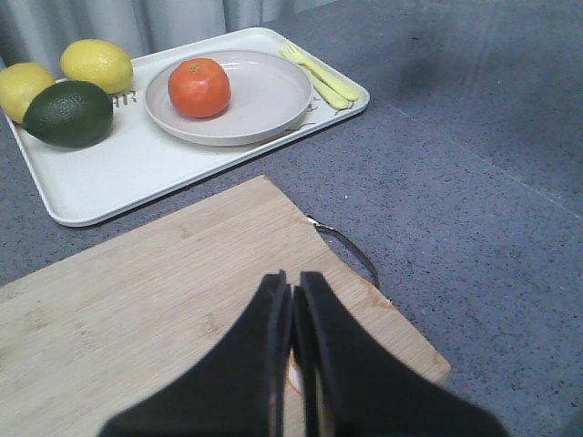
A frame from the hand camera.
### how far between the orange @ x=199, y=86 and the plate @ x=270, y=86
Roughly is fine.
roughly 0.12 m

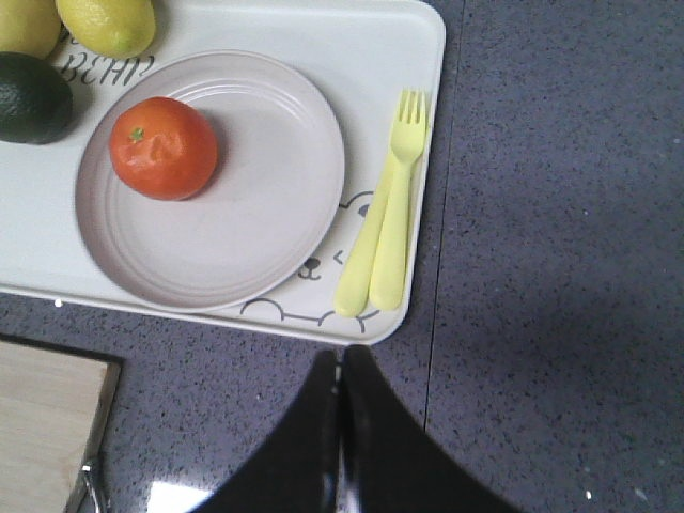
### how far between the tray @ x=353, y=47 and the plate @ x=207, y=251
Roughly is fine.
roughly 0.19 m

